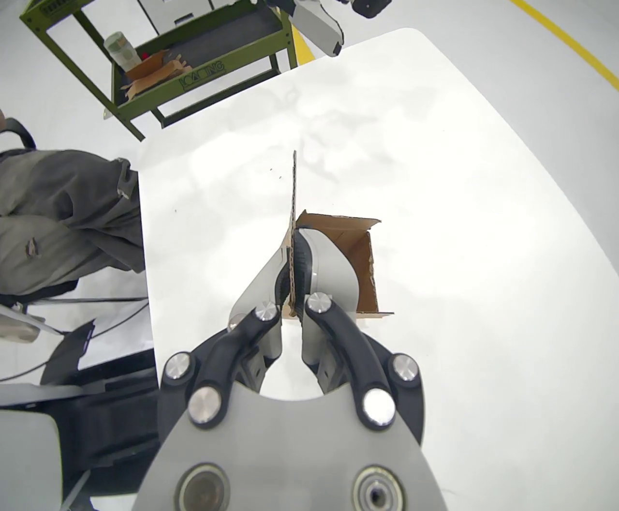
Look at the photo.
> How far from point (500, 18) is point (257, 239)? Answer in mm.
2064 mm
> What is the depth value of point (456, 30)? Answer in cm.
118.7 cm
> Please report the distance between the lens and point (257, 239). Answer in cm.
34.0 cm
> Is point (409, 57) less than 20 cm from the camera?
no
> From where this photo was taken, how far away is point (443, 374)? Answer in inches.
9.6 in
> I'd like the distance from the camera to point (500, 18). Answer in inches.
45.9 in
